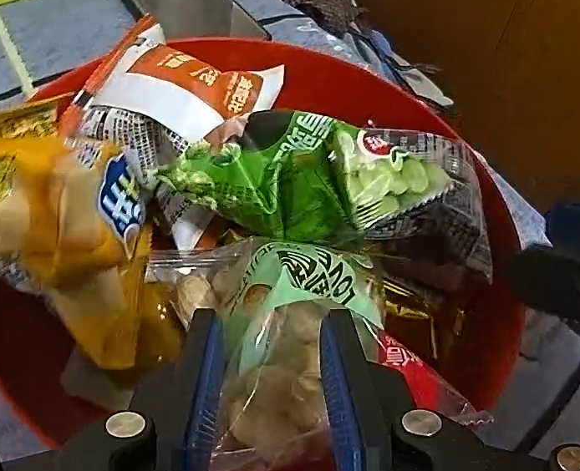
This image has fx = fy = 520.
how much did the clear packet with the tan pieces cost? there's no way to tell its price from this photo.
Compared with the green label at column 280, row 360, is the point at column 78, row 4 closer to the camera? No.
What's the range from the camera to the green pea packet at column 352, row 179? Roughly 15.4 centimeters.
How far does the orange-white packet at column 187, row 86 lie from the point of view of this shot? Roughly 18.0 centimeters.
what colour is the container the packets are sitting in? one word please red
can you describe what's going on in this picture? a dark two-fingered gripper is reaching toward a round red container filled with shiny snack-style packets. a clear packet with roundish tan pieces and a pale green label sits between the fingers, with green, orange and white, and yellow packets around it. some dark items and a greyish surface show around the outside.
